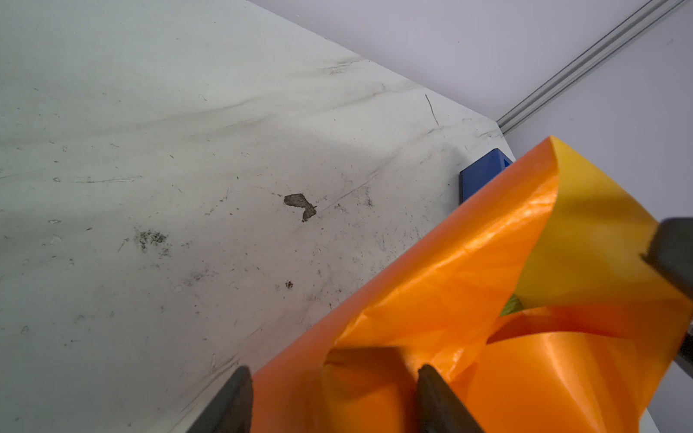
point (219, 330)/point (226, 141) closer to camera: point (219, 330)
point (15, 428) distance to camera: 12.4 cm
real distance point (648, 221) to point (159, 408): 23.9 cm
farther from camera (point (159, 408) vs point (648, 221)): point (159, 408)
depth reading for point (93, 260): 16.6 cm
distance from camera to point (614, 411): 12.0 cm
point (219, 330) to point (614, 411) straight line: 20.3 cm
